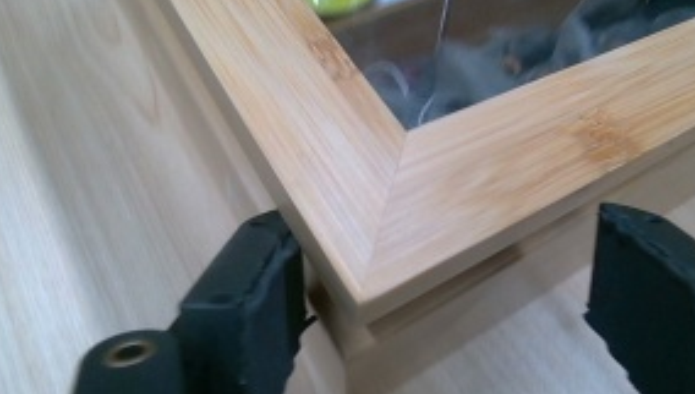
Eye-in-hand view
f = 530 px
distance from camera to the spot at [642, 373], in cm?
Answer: 7.7 centimeters
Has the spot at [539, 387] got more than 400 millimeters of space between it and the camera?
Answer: no
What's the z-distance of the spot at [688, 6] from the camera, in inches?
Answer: 6.9 inches
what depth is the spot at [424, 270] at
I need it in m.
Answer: 0.076 meters
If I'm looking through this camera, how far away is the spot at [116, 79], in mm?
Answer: 231 millimeters
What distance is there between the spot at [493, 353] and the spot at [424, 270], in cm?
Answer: 11.2 centimeters
